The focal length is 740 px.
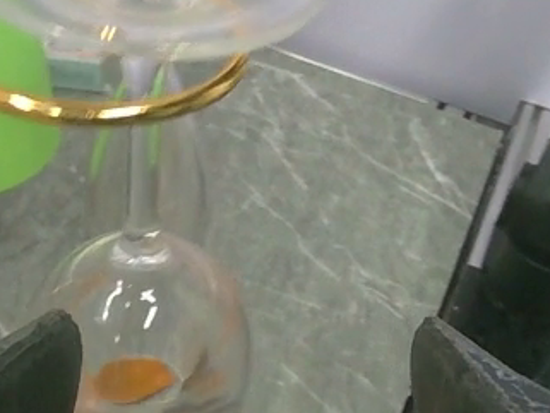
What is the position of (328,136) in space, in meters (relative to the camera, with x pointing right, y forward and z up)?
(0.050, 0.693, 0.065)

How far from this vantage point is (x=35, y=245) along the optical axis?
1.784 feet

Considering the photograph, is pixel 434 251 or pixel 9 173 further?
pixel 434 251

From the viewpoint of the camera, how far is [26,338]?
125mm

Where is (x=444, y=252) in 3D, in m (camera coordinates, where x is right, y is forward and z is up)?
(0.137, 0.596, -0.038)

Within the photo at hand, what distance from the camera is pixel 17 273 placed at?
52.3 centimetres

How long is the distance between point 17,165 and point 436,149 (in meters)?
0.45

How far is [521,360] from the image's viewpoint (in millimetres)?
510

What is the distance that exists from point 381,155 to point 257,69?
0.17 meters

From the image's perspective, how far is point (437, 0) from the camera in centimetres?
75.0

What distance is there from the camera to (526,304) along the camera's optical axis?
1.707 feet

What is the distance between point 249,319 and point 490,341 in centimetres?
17.1

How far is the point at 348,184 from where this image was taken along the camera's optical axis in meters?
0.64

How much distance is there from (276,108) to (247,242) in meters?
0.18

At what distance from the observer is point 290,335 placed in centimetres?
51.4

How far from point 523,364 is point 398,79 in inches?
15.84

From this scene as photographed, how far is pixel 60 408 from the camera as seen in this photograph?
133 mm

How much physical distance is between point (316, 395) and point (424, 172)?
269 millimetres

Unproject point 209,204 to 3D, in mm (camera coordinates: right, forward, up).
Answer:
(-52, 600, 1)
